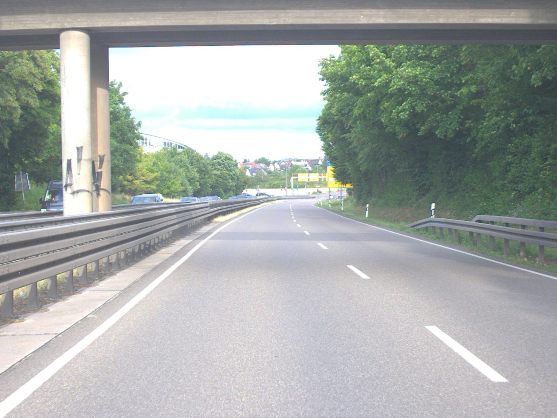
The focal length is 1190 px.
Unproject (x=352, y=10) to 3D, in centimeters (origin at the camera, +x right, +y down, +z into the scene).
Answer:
(144, -384, 2319)

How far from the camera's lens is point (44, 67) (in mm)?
62200

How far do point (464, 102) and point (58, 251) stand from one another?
45402 mm

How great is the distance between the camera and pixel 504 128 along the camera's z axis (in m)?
52.6

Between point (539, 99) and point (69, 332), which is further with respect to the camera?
point (539, 99)

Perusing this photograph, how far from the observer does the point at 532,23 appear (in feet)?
75.9

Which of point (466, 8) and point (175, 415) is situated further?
point (466, 8)

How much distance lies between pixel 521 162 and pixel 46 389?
44442 mm

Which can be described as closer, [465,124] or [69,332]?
[69,332]

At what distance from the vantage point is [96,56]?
24.1 m

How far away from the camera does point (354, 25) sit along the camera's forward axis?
929 inches

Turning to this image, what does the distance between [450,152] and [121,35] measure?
48155 millimetres

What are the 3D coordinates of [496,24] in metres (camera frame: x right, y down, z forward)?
(4.28, -3.60, 23.37)

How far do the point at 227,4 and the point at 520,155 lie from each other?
2936 cm

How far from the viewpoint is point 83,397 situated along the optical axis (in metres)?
8.80

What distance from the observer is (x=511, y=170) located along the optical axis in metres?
52.5

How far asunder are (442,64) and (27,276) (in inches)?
1709

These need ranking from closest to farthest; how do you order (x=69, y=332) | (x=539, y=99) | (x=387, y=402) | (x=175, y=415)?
(x=175, y=415) → (x=387, y=402) → (x=69, y=332) → (x=539, y=99)

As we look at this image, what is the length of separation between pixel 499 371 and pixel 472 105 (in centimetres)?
4441

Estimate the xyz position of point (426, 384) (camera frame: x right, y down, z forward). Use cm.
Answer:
(117, 137, 938)

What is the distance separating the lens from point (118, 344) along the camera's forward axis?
11.9 meters

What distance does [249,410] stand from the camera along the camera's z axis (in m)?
8.38

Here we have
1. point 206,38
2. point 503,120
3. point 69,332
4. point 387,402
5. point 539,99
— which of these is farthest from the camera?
point 503,120
